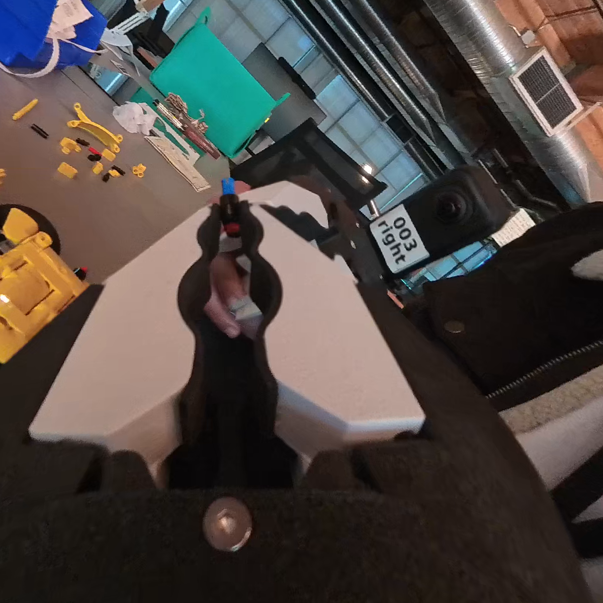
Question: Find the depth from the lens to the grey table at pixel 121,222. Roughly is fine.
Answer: Roughly 35 cm.

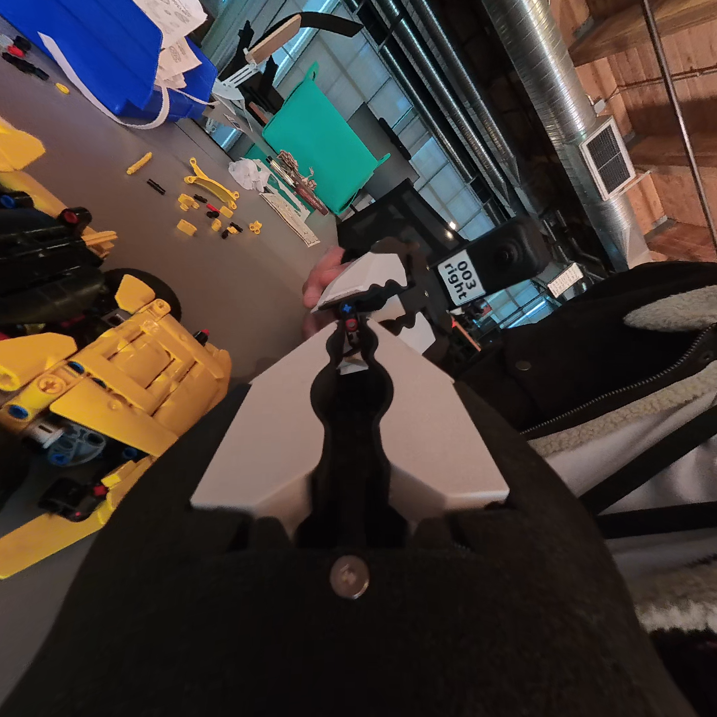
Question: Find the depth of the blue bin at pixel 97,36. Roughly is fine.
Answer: Roughly 32 cm.

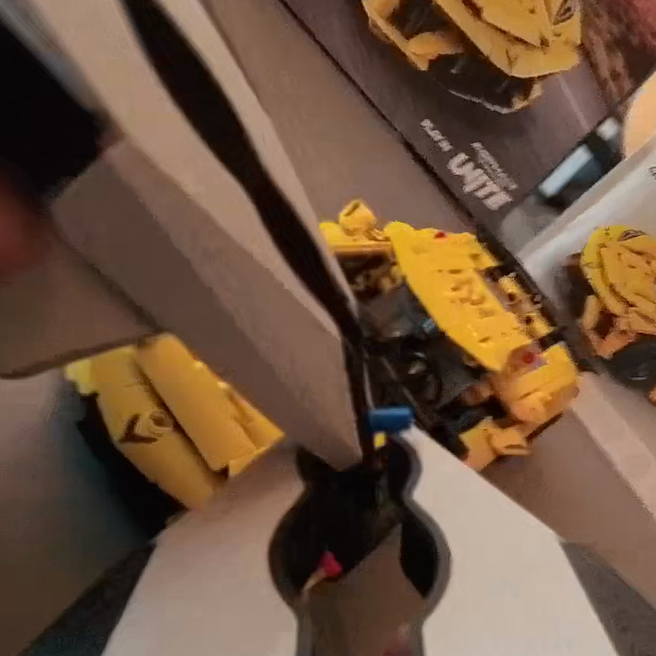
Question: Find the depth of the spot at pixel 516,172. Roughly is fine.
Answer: Roughly 54 cm.

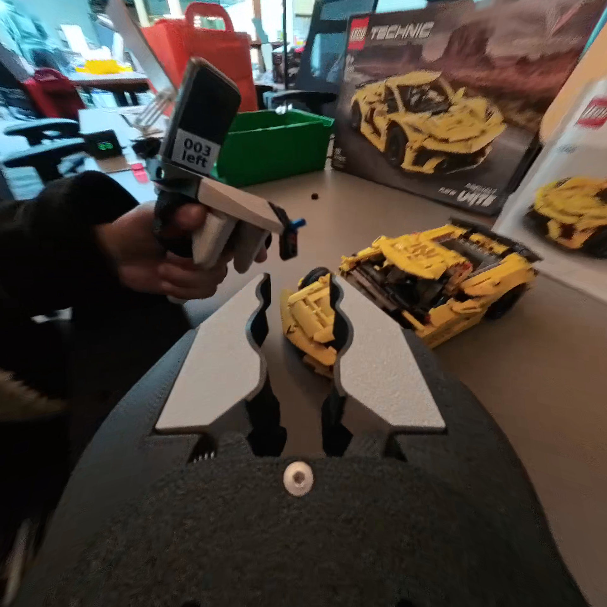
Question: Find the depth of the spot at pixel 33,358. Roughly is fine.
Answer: Roughly 22 cm.

